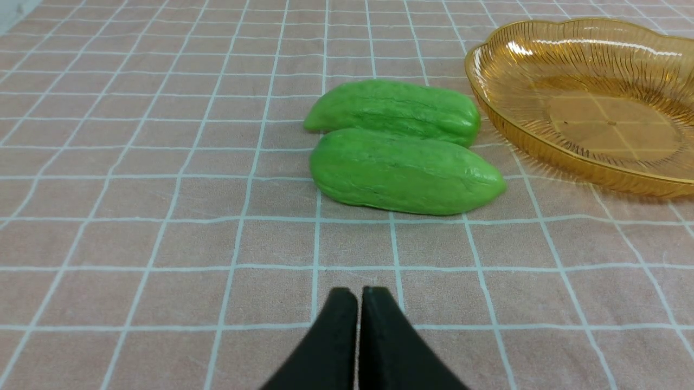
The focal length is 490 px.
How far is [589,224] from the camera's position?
31.2 cm

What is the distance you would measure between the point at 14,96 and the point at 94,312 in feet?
0.867

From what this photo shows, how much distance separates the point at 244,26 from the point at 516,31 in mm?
283

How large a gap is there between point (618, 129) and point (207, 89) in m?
0.346

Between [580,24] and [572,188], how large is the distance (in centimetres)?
19.8

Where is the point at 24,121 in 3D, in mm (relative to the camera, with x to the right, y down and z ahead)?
(-256, -63, 388)

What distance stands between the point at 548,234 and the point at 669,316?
0.249 feet

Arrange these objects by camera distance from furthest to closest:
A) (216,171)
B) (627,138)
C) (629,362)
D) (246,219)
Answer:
1. (627,138)
2. (216,171)
3. (246,219)
4. (629,362)

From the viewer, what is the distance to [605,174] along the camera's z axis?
31.5 cm

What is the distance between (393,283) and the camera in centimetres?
27.5

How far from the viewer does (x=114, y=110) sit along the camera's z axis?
404mm

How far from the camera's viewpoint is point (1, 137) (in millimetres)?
370

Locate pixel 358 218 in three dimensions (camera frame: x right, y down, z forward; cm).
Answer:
(0.6, 1.1, 31.3)

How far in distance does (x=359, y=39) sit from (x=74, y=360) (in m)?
0.395

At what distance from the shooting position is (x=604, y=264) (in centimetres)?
28.8

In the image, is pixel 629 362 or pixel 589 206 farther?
pixel 589 206

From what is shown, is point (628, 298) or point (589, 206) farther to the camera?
point (589, 206)

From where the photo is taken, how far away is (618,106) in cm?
42.2

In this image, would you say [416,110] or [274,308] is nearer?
[274,308]

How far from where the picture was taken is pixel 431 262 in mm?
287

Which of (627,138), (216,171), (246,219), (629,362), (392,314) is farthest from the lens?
(627,138)

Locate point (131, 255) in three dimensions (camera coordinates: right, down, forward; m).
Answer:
(-0.126, 0.032, 0.286)

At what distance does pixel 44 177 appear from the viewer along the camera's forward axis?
1.105ft
